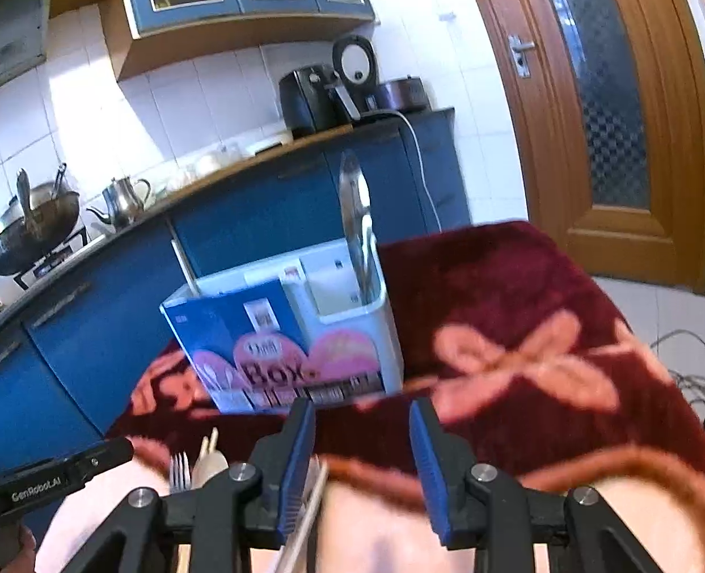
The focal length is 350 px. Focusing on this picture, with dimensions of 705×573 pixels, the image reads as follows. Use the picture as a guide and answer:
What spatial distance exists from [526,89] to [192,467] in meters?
1.490

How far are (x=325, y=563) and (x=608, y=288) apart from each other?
4.902 feet

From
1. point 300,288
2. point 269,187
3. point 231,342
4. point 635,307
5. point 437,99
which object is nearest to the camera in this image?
point 300,288

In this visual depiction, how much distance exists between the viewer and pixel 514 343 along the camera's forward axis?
28.7 cm

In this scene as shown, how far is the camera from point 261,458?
0.271ft

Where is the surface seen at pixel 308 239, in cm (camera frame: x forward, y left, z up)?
(92.4, 11.8, 12.6)

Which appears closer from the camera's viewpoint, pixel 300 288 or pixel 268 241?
pixel 300 288

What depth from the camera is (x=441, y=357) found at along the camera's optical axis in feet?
1.005

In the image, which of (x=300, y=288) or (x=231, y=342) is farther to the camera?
(x=231, y=342)

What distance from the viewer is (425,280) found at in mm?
418

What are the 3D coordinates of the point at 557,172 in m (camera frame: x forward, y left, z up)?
(1.175, -0.818, 0.478)

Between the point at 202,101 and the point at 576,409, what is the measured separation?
142.6 cm

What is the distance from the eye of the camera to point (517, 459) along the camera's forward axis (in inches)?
6.89

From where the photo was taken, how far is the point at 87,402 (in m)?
0.532

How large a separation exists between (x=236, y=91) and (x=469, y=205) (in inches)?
45.58

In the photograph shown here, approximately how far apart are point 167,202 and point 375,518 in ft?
2.229

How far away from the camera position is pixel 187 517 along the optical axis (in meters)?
0.061

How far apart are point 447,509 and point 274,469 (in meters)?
0.044

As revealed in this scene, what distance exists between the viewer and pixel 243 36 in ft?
3.398

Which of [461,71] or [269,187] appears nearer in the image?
[269,187]

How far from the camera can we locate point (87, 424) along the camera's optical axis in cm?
52.8

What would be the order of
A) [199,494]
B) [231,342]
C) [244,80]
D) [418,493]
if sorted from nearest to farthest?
[199,494], [418,493], [231,342], [244,80]

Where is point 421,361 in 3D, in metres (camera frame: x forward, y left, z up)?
(0.310, -0.064, -0.068)
